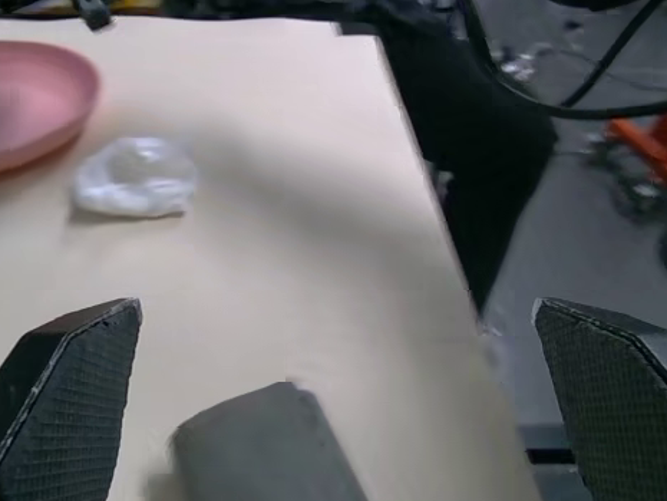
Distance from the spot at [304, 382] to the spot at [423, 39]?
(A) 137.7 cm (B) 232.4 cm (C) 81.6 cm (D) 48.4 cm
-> C
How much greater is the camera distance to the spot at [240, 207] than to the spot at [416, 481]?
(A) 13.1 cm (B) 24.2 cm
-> A
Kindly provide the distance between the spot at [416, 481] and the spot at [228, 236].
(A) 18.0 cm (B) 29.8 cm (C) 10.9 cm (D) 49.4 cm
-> A
